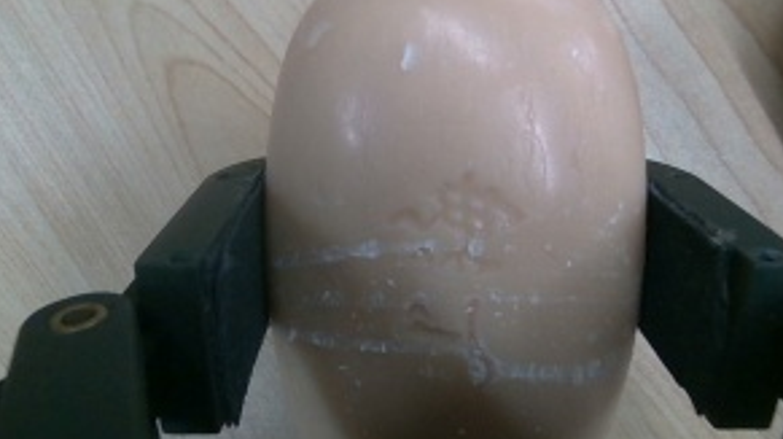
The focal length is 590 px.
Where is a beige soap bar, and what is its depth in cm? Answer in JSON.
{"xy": [456, 149], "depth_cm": 7.5}
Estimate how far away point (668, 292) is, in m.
0.08
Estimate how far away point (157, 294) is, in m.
0.07
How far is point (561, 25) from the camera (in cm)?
7.7
